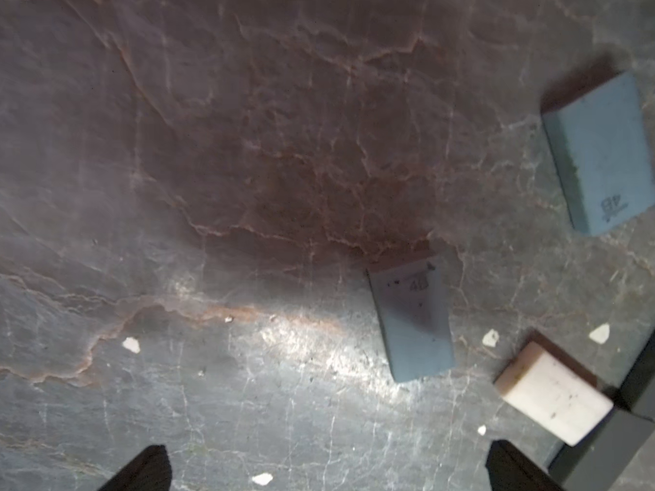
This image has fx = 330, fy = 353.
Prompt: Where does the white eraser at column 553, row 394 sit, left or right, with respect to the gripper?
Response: Right.

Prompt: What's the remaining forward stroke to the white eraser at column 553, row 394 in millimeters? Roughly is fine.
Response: 36 millimetres.

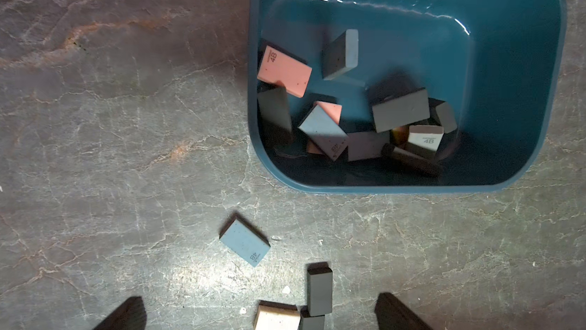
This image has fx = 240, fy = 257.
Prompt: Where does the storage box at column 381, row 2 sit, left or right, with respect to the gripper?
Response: Right.

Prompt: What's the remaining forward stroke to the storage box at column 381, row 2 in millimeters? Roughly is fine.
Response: 192 millimetres.

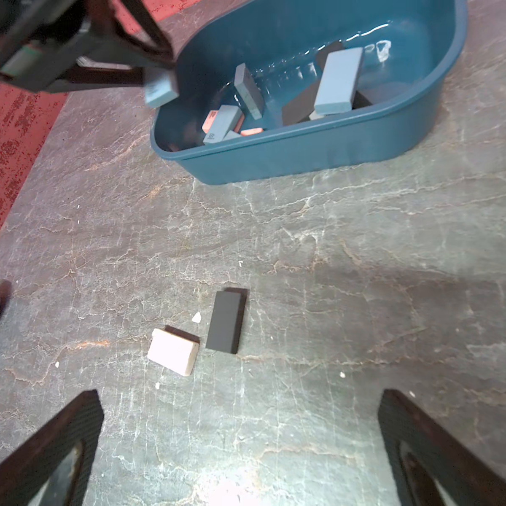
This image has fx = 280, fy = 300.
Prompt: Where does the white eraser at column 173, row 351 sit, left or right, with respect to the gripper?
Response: Left.

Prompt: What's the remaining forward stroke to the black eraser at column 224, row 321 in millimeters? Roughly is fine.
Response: 116 millimetres.

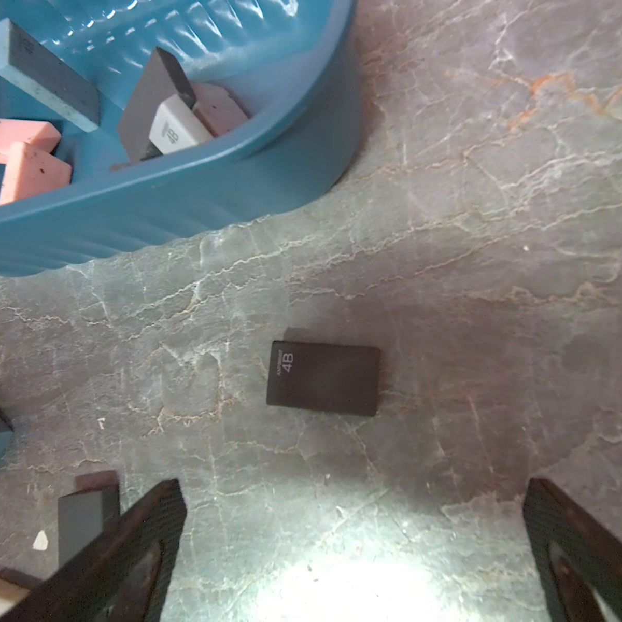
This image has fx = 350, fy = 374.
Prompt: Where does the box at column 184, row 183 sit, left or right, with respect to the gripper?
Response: Left.

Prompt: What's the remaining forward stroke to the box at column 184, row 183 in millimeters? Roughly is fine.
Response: 51 millimetres.

